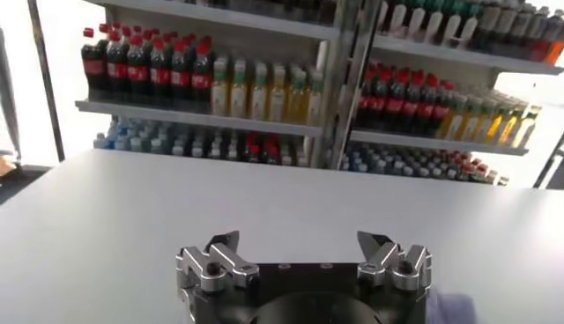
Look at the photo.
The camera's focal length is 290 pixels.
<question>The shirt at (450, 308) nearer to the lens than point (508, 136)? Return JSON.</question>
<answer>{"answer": true}</answer>
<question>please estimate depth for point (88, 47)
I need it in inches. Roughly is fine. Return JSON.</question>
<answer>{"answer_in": 38}</answer>
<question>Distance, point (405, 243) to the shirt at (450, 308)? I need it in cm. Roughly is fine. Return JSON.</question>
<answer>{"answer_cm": 12}</answer>
